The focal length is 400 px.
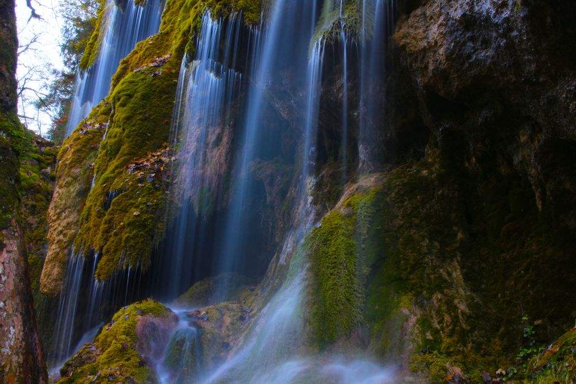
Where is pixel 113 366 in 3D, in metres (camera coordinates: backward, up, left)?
(-5.27, -2.29, 2.30)

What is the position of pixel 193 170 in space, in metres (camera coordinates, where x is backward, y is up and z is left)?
(-9.24, 0.50, 2.18)

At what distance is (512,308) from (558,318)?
419 millimetres

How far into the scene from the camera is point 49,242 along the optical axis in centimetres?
1036

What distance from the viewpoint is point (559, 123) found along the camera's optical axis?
357 cm

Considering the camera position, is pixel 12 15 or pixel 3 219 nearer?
pixel 3 219

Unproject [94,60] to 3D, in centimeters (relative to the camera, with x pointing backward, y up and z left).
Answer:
(-1780, 583, 858)

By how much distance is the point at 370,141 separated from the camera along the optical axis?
6477 millimetres

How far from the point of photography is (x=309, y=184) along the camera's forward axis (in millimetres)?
7625

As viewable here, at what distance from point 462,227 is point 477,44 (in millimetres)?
2070

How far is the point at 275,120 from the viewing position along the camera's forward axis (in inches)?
379

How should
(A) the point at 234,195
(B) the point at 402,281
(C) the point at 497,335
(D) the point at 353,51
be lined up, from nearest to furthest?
(C) the point at 497,335, (B) the point at 402,281, (D) the point at 353,51, (A) the point at 234,195

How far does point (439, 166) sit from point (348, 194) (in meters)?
1.33

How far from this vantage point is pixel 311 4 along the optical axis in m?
7.06

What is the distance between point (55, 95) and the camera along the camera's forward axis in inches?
872

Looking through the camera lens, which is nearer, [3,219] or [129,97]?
[3,219]

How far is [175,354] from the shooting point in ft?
19.3

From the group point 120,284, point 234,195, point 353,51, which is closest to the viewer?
point 353,51

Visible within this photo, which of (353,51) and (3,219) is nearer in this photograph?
(3,219)

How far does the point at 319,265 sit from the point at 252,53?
4.47m

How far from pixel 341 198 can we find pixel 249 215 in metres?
3.88

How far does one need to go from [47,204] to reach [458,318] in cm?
1234

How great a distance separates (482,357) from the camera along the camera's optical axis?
3820 mm
